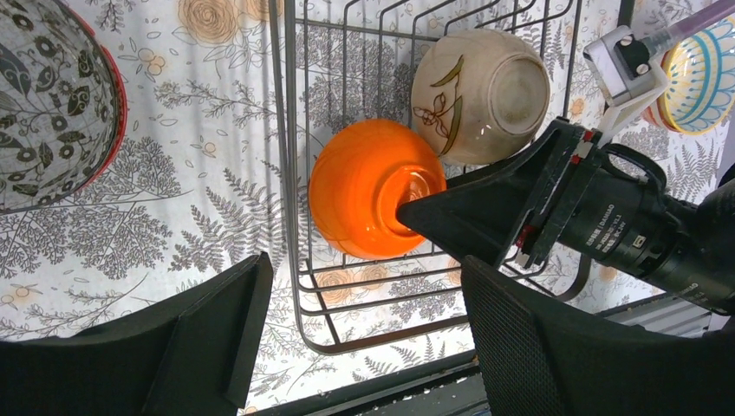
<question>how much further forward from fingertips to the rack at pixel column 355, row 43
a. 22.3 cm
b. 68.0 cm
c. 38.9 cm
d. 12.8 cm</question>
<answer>a. 22.3 cm</answer>
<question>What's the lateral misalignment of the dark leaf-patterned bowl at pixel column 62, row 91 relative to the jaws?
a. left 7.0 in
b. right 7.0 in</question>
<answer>a. left 7.0 in</answer>
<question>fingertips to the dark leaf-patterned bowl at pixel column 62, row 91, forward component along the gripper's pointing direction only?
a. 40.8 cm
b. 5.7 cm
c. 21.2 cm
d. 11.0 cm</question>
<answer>d. 11.0 cm</answer>
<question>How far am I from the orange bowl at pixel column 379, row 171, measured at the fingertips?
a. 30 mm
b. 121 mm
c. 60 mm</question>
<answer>b. 121 mm</answer>
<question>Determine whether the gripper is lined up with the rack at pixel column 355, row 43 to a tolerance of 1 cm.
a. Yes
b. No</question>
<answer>b. No</answer>
